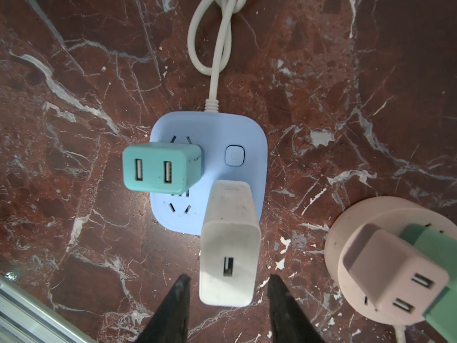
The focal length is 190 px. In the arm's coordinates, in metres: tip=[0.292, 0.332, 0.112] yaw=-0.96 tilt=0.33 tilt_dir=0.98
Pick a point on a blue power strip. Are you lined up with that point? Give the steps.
Blue power strip: at (244, 127)
Where the gripper would land: (226, 268)
Gap right in the picture ≈ 0.007 m
Gap up in the picture ≈ 0.073 m
Picture right, in the arm's axes = (cos(yaw), sin(yaw)) = (cos(-0.96), sin(-0.96)) = (0.574, -0.819)
Picture up, in the arm's axes = (-sin(yaw), cos(yaw)) = (0.819, 0.574)
Move = gap right × picture right + gap up × picture up = 0.007 × (0.574, -0.819) + 0.073 × (0.819, 0.574) = (0.064, 0.036) m
Target = tip + move = (0.292, 0.332) + (0.064, 0.036) = (0.356, 0.368) m
Length of the move = √(0.064² + 0.036²) = 0.073 m
Lined up (within 0.02 m)? 0.073 ≥ 0.02, so no
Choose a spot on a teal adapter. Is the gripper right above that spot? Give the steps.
Teal adapter: at (155, 168)
Where the gripper would land: (226, 268)
Gap right in the picture ≈ -0.043 m
Gap up in the picture ≈ 0.050 m
Picture right, in the arm's axes = (cos(yaw), sin(yaw)) = (cos(-0.96), sin(-0.96)) = (0.574, -0.819)
Picture up, in the arm's axes = (-sin(yaw), cos(yaw)) = (0.819, 0.574)
Move = gap right × picture right + gap up × picture up = -0.043 × (0.574, -0.819) + 0.050 × (0.819, 0.574) = (0.016, 0.064) m
Target = tip + move = (0.292, 0.332) + (0.016, 0.064) = (0.308, 0.396) m
Length of the move = √(0.016² + 0.064²) = 0.066 m
Lined up (within 0.02 m)? 0.066 ≥ 0.02, so no
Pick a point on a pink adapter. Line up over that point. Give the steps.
Pink adapter: at (389, 267)
Where the gripper would land: (226, 268)
Gap right in the picture ≈ 0.099 m
Gap up in the picture ≈ -0.008 m
Picture right, in the arm's axes = (cos(yaw), sin(yaw)) = (cos(-0.96), sin(-0.96)) = (0.574, -0.819)
Picture up, in the arm's axes = (-sin(yaw), cos(yaw)) = (0.819, 0.574)
Move = gap right × picture right + gap up × picture up = 0.099 × (0.574, -0.819) + (-0.008) × (0.819, 0.574) = (0.050, -0.086) m
Target = tip + move = (0.292, 0.332) + (0.050, -0.086) = (0.342, 0.246) m
Length of the move = √(0.050² + (-0.086)²) = 0.099 m
Lined up before the move (within 0.02 m)? 0.099 ≥ 0.02, so no
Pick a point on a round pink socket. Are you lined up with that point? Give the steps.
Round pink socket: at (334, 237)
Where the gripper would land: (226, 268)
Gap right in the picture ≈ 0.091 m
Gap up in the picture ≈ -0.017 m, after correcting for the viewing angle (in raw pixels, the point is above the landing spot)
Picture right, in the arm's axes = (cos(yaw), sin(yaw)) = (cos(-0.96), sin(-0.96)) = (0.574, -0.819)
Picture up, in the arm's axes = (-sin(yaw), cos(yaw)) = (0.819, 0.574)
Move = gap right × picture right + gap up × picture up = 0.091 × (0.574, -0.819) + (-0.017) × (0.819, 0.574) = (0.038, -0.084) m
Target = tip + move = (0.292, 0.332) + (0.038, -0.084) = (0.330, 0.248) m
Length of the move = √(0.038² + (-0.084)²) = 0.092 m
Lined up (within 0.02 m)? 0.092 ≥ 0.02, so no
